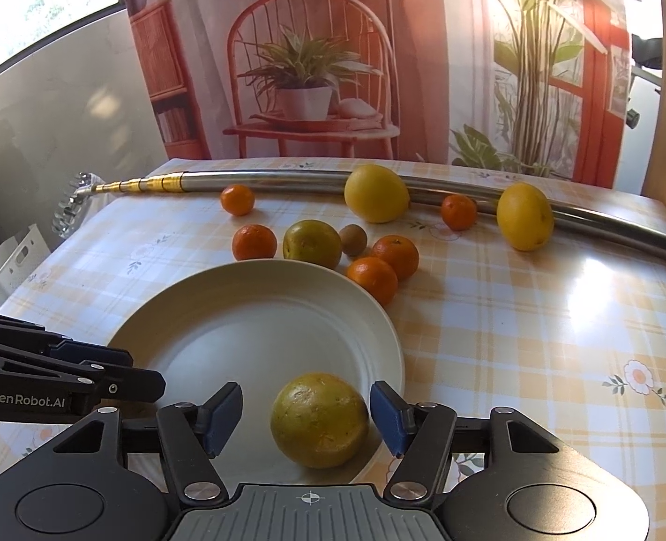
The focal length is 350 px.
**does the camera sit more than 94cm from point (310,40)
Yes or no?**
No.

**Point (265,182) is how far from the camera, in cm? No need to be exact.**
Point (265,182) sits about 41cm away.

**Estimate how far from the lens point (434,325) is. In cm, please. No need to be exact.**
Roughly 23cm from the viewpoint.

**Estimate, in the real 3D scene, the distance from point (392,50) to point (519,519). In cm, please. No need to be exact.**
~76cm

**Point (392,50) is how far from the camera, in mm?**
Depth: 610mm.

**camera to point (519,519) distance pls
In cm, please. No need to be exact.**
4cm or so.

